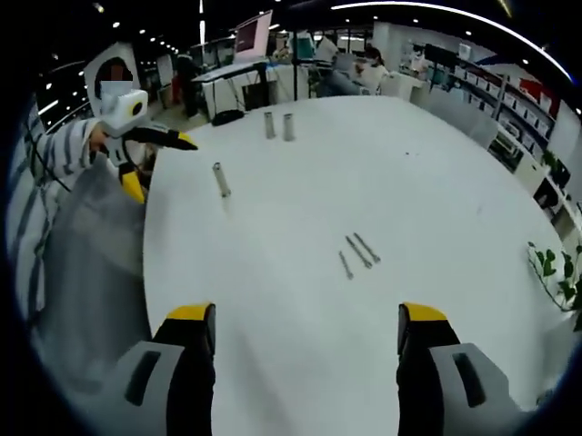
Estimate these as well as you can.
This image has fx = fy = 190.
sensor-to-spot at <157, 111> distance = 3.393 meters
dist the spot at <157, 111> to the spot at <198, 177> = 5.451 meters
true distance the cotter pins near <358, 252> to the spot at <185, 77> = 3.920 meters
the cotter pins near <358, 252> distance from lens = 0.238 meters
